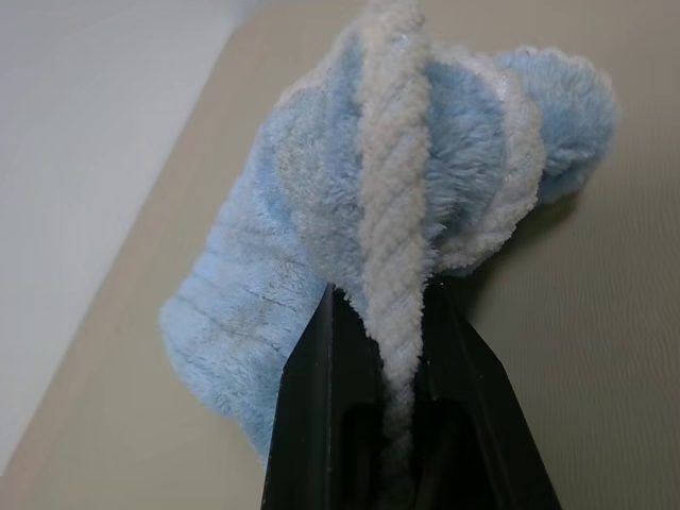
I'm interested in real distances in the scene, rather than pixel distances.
The estimated distance from pixel column 418, row 354 to pixel column 259, row 230 is 6.2 cm.
Judging by eye, pixel column 312, row 165 is 7.1 cm from the camera.
The range from the camera to pixel column 380, row 118 is 6.2 cm.
From the camera's viewpoint, the closer of pixel column 418, row 354 and pixel column 259, row 230 is pixel column 418, row 354.
The direct distance between pixel column 558, row 276 and pixel column 233, row 308 works out to 8.2 cm.
Pixel column 558, row 276 lies at roughly 9.6 cm from the camera.
From the lens, pixel column 233, row 308 is about 11.5 cm away.
In this image, the depth of pixel column 339, row 103 is roughly 6.7 cm.
